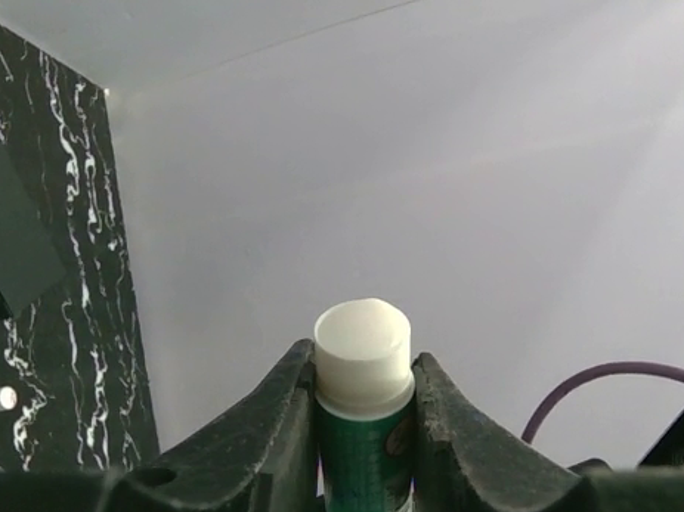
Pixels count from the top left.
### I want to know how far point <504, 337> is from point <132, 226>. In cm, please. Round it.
52 cm

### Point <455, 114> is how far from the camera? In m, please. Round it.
0.82 m

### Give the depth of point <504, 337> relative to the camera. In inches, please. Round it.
30 in

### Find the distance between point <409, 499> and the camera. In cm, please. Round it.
13 cm

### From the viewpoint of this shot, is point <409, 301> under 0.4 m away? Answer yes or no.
no

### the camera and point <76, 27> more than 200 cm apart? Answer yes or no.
no

